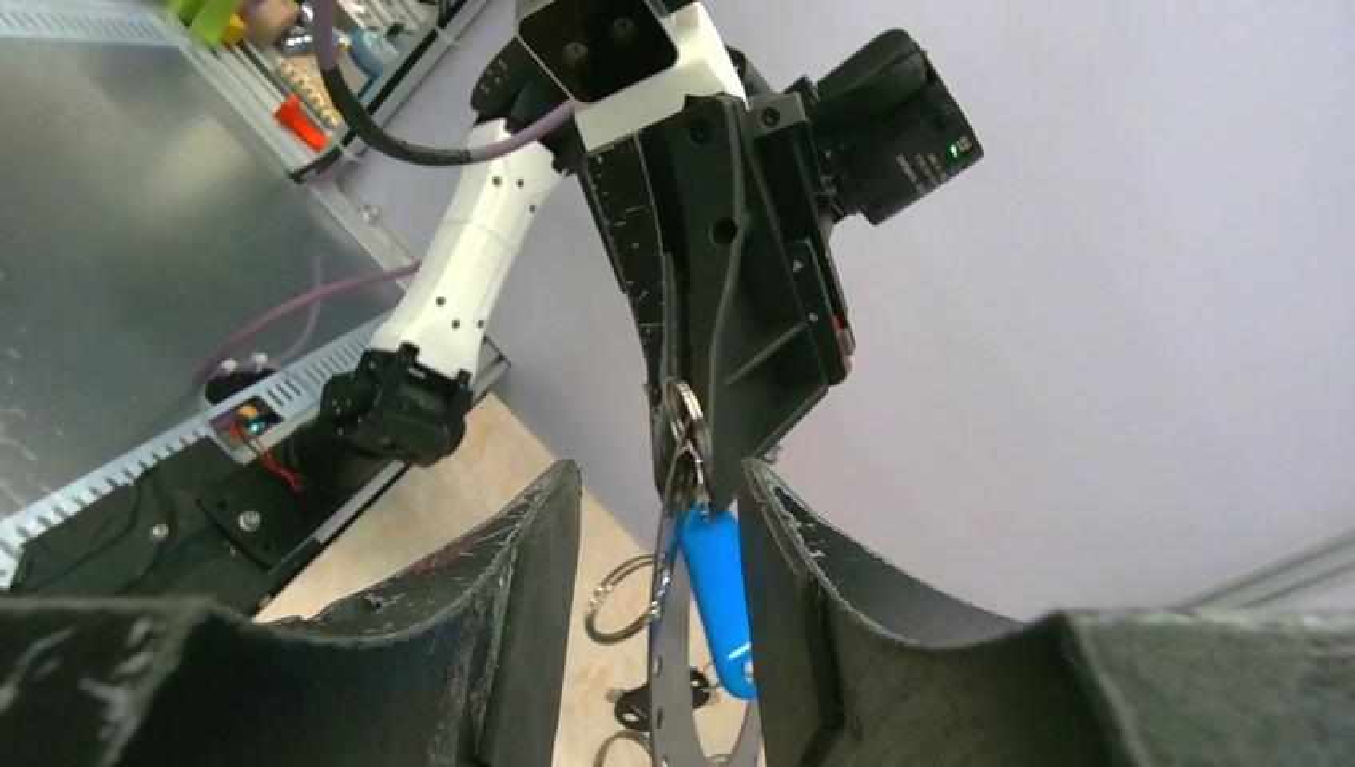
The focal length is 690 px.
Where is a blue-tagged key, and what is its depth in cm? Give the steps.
Pixel: (708, 536)
Endpoints: (705, 509), (727, 690)
Size in pixels = sqrt((727 - 705)^2 + (690 - 509)^2) = 182 px
Real size ≈ 4.2 cm
Depth = focal length * real size / size in pixels = 690 * 4.2 / 182 = 15.9 cm
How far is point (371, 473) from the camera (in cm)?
55.4
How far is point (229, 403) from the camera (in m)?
0.524
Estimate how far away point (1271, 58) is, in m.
0.579
